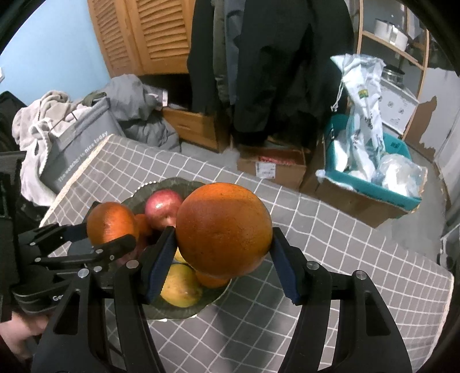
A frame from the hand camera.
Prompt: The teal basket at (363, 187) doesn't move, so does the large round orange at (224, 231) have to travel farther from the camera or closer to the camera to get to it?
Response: Farther.

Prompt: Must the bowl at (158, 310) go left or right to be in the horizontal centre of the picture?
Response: Right.

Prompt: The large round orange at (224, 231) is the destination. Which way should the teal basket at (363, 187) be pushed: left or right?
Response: Left.

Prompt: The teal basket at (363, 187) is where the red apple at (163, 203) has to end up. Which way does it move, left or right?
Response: Right.

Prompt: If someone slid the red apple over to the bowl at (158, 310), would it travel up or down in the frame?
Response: Down.

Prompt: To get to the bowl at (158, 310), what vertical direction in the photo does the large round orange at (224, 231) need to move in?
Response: Down.

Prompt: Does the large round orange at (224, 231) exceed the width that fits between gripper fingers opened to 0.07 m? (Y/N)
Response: N.

